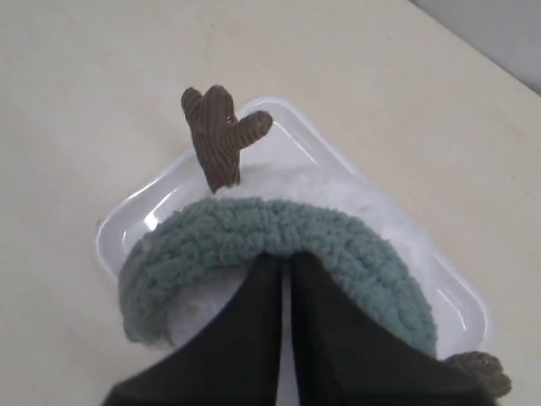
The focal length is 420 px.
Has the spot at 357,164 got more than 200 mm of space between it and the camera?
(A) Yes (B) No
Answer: (A) Yes
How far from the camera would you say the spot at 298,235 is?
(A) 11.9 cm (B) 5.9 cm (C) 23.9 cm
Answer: (A) 11.9 cm
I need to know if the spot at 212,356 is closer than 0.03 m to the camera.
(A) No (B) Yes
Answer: (A) No
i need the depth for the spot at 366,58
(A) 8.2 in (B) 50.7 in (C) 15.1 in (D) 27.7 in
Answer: (C) 15.1 in
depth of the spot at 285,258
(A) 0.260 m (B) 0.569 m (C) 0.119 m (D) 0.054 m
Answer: (C) 0.119 m
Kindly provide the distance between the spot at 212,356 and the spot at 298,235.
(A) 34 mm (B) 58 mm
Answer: (B) 58 mm
